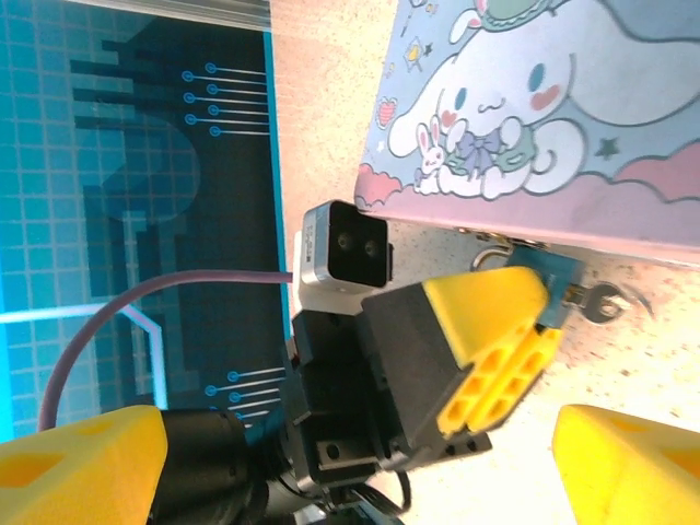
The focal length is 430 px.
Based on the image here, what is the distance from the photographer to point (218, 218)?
2.438 ft

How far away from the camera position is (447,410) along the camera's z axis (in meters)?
0.15

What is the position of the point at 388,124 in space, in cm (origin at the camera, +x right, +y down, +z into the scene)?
(1.7, -6.6, 19.8)

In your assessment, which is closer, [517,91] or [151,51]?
[517,91]

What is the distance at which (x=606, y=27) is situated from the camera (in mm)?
105

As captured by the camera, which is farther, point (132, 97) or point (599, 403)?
point (132, 97)

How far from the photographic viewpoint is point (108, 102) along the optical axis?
676mm

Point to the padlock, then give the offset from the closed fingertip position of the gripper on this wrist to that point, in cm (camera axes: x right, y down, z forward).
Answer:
[544, 273], offset (6.5, -3.2, 5.3)

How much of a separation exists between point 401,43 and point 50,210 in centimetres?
65.2

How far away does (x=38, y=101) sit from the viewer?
2.092ft

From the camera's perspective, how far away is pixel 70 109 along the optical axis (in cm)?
65.4

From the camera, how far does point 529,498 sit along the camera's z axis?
0.841ft

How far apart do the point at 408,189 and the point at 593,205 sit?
8.5 cm

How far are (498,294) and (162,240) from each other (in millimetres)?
671

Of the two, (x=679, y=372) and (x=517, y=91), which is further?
(x=679, y=372)

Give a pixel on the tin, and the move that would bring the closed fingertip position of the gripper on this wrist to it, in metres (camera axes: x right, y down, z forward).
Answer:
[569, 98], offset (0.054, -0.077, 0.015)

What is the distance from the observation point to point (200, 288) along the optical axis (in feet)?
2.39

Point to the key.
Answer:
(597, 302)

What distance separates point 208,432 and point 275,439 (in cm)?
3.3

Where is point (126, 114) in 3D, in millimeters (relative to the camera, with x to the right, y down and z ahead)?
(-364, -247, 686)
